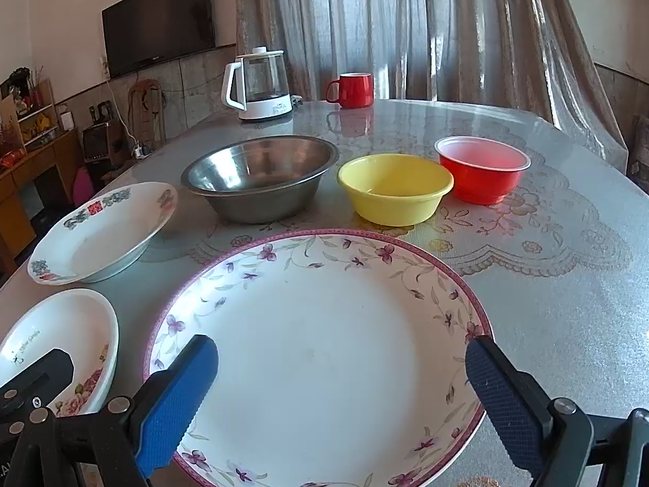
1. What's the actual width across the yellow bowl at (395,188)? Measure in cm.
9.8 cm
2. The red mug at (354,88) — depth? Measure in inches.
28.5 in
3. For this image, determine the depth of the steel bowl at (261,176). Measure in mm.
377 mm
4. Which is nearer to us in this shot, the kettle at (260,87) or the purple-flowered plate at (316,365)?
The purple-flowered plate
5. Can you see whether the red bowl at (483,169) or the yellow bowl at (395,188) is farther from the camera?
The yellow bowl
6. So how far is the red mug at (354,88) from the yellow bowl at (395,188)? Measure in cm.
48.8 cm
